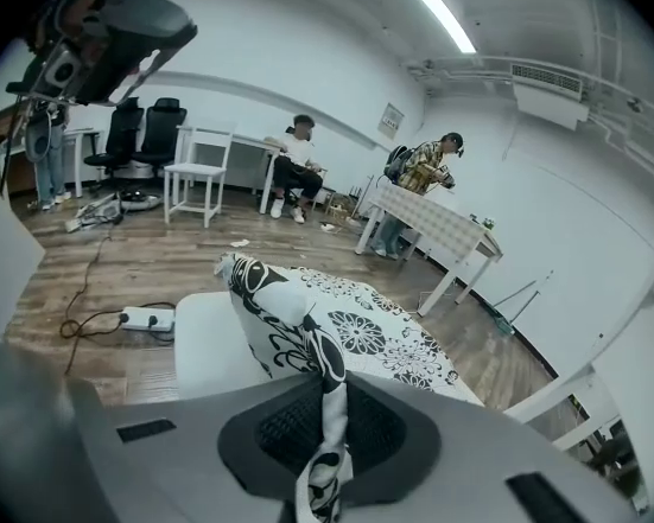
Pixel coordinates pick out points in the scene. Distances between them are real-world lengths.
point column 309, row 153–point column 204, row 136 distance: 1.3 m
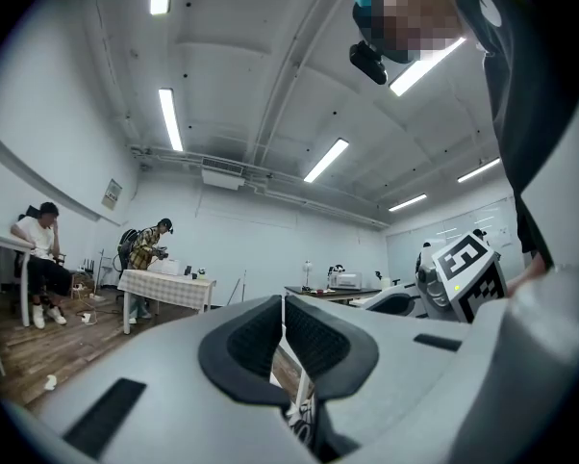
point column 225, row 280–point column 386, row 149 distance: 5.0 m
